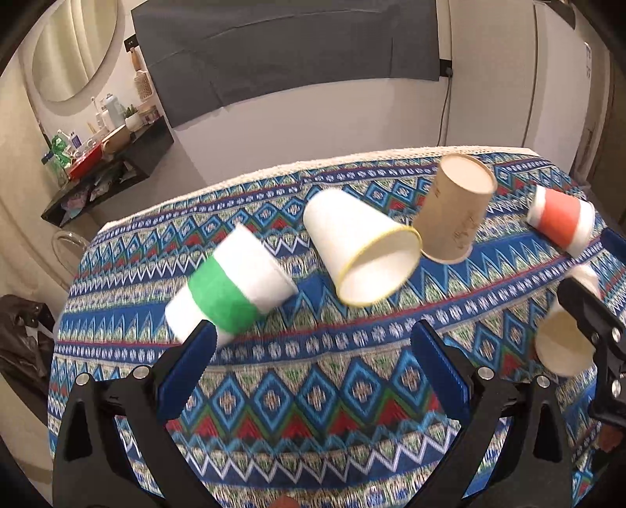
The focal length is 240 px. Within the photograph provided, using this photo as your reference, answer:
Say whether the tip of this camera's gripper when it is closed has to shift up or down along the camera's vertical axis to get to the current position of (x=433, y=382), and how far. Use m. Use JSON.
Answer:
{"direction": "down", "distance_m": 0.019}

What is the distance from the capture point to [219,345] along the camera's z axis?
0.164m

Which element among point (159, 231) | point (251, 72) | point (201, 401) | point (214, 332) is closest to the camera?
point (214, 332)

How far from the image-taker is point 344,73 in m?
0.720

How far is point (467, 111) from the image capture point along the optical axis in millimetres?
744

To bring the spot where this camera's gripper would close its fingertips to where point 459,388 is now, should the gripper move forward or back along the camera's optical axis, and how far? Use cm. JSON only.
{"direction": "back", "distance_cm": 7.0}

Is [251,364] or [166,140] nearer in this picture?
[251,364]

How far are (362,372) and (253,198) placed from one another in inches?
9.89

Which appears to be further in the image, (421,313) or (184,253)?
(184,253)

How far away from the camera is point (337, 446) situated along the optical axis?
0.125 m

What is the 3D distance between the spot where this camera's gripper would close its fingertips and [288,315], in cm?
7.2

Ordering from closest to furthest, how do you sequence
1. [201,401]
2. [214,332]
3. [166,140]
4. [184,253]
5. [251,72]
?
[214,332] < [201,401] < [184,253] < [251,72] < [166,140]

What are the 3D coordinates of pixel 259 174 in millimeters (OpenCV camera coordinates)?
(-81, -123, 352)

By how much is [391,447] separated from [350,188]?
27.7 cm

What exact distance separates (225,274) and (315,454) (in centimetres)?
14.1

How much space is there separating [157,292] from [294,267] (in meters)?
0.163

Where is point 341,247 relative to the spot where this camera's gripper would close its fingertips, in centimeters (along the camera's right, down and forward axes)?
(1.9, -3.9, 2.9)

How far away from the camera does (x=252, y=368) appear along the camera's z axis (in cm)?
17.1

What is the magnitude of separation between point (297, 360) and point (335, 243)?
9.3 cm

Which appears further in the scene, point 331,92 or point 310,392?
point 331,92

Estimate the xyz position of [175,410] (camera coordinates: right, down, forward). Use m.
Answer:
(-0.048, 0.054, 0.060)

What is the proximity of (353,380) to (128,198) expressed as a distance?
131.8 centimetres

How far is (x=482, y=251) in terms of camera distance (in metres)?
0.207

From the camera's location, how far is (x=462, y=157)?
0.165m

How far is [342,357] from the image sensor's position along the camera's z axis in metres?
0.169

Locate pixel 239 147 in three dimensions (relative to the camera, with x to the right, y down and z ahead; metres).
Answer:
(-0.306, -0.446, 0.906)

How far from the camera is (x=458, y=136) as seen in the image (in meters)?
0.880
